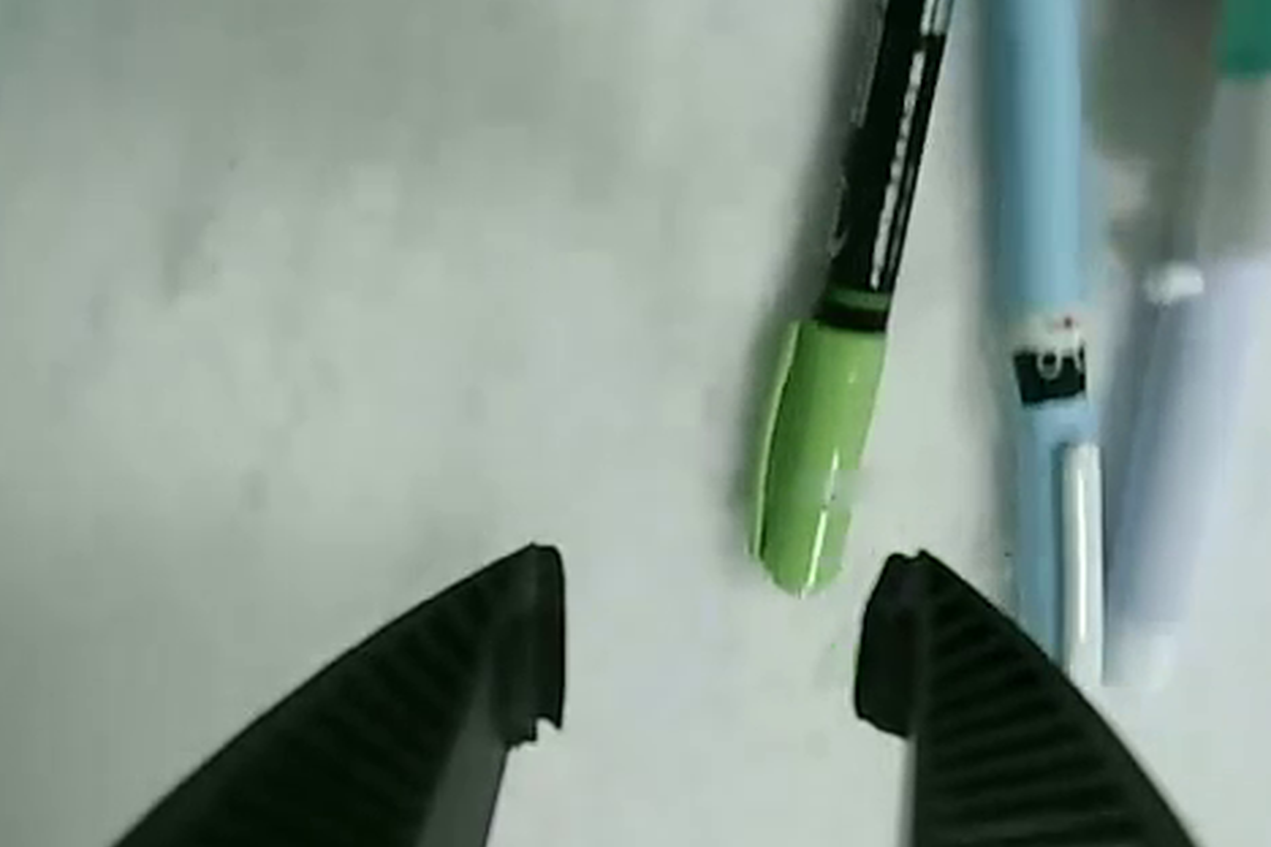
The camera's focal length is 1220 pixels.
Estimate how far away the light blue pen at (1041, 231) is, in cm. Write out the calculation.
Real span ~ 1.4 cm
Edges: (987, 234), (1085, 230)
Span in the image = sqrt((1085 - 987)**2 + (234 - 230)**2) = 98 px
Distance = focal length * real span / span in the image = 1220 * 1.4 / 98 = 17.4 cm
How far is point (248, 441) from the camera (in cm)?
19.0
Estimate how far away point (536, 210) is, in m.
0.182
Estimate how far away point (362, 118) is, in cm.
17.7
